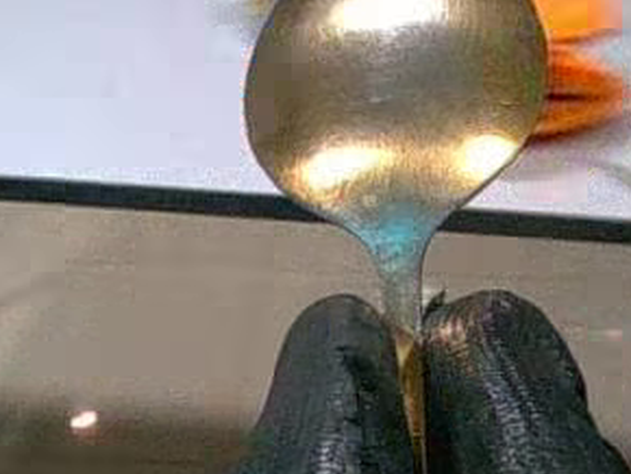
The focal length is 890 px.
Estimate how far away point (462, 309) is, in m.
0.106
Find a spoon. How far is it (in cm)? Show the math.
Pixel: (394, 79)
Edge pixels: (246, 105), (476, 193)
Span in pixels = √((476 - 246)² + (193 - 105)²) = 246 px
Real span ≈ 3.4 cm
Distance from the camera = focal length × real span / span in pixels = 890 × 3.4 / 246 = 12.3 cm
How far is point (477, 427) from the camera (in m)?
0.073
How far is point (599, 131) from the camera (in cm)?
50.9
